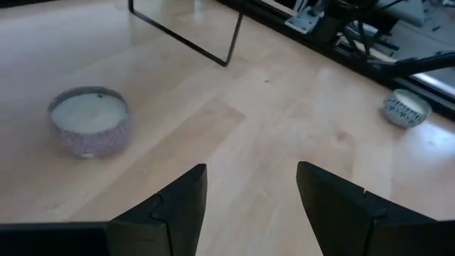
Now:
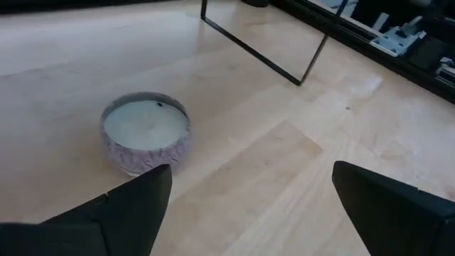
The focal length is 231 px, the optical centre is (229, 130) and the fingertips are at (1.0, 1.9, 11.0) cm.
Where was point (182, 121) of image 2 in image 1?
[121, 107]
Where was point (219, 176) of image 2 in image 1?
[160, 148]
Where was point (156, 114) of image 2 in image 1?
[98, 104]
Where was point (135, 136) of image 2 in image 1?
[82, 123]
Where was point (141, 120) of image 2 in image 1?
[84, 110]
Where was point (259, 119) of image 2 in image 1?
[191, 98]
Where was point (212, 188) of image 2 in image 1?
[155, 157]
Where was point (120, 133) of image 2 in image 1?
[68, 122]
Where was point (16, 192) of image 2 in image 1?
out of view
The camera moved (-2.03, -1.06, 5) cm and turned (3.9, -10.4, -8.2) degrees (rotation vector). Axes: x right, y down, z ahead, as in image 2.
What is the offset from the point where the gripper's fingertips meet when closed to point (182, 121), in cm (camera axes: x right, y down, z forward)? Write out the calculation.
In image 1: (121, 107)
Lens distortion: small, but the point shifts too little to triangulate reliably
Depth by eye ≈ 16.6 cm
Right of the camera = (x - centre x) * depth / focal length = (182 - 229) * 16.6 / 231 = -3.4 cm
Down from the camera = (y - centre y) * depth / focal length = (121 - 130) * 16.6 / 231 = -0.6 cm
From the fingertips = (right, down, depth) - fingertips = (-3.4, -0.6, 16.6) - (1.0, 1.9, 11.0) = (-4.4, -2.5, 5.6) cm
Between the fingers? no
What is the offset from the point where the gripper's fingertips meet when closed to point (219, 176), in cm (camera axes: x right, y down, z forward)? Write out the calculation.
In image 1: (160, 148)
Lens distortion: small
With the camera's turn undone = (160, 148) rotated by (-3.9, 10.4, 8.2) degrees = (200, 156)
Shift in y = 156 - 176 = -20 px
Pixels from centre = 156 - 130 = 26 px
Depth = (focal length * move down - pixels from centre * move ahead) / shift = (231 * (-1.06) - 26 * 5) / (-20) = (-244.86 - 130) / (-20) = -374.86 / (-20) = 18.7 cm
Right of the camera = (x - centre x) * depth / focal length = (219 - 229) * 18.7 / 231 = -0.8 cm
Down from the camera = (y - centre y) * depth / focal length = (176 - 130) * 18.7 / 231 = 3.7 cm
From the fingertips = (right, down, depth) - fingertips = (-0.8, 3.7, 18.7) - (1.0, 1.9, 11.0) = (-1.8, 1.8, 7.7) cm
Between the fingers? no
